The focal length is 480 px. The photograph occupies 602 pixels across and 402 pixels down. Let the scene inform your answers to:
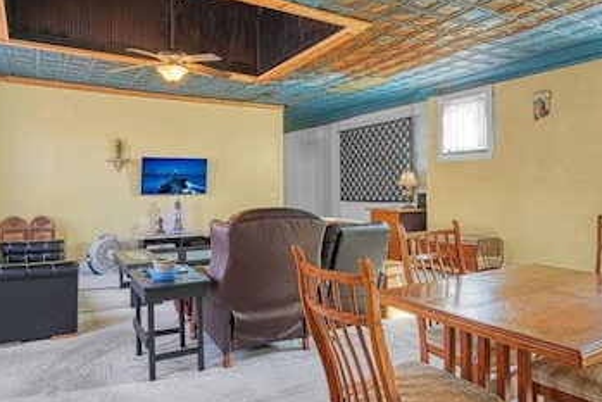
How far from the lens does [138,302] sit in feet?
12.2

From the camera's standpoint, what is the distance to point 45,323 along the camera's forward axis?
152 inches

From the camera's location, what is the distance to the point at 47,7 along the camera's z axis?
4.84 m

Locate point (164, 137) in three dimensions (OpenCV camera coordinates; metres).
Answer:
(-2.23, -1.06, 7.98)

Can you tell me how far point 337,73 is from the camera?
257 inches

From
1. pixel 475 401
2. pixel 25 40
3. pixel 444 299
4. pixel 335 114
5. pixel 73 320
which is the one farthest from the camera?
pixel 335 114

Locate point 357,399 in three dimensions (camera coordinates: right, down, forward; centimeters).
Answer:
(20, 67, 162)

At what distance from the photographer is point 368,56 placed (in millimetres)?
5662

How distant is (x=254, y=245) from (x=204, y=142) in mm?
5460

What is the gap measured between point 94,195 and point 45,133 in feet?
3.67

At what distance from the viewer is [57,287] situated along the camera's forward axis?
3.85 metres

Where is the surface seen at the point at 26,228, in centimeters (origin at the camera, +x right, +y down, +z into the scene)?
(-386, 39, 696)

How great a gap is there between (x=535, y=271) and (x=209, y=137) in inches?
260

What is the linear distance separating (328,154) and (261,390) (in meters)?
7.72

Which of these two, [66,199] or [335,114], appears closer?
[66,199]

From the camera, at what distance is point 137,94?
770 centimetres

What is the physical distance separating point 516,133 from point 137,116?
18.7 feet

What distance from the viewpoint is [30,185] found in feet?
23.4

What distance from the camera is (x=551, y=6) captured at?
409cm

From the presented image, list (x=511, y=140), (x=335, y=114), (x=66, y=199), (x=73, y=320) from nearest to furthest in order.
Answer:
(x=73, y=320) → (x=511, y=140) → (x=66, y=199) → (x=335, y=114)

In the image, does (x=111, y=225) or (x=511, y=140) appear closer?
(x=511, y=140)

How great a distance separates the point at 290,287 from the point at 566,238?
3.75 metres

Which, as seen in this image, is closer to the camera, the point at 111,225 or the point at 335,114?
the point at 111,225
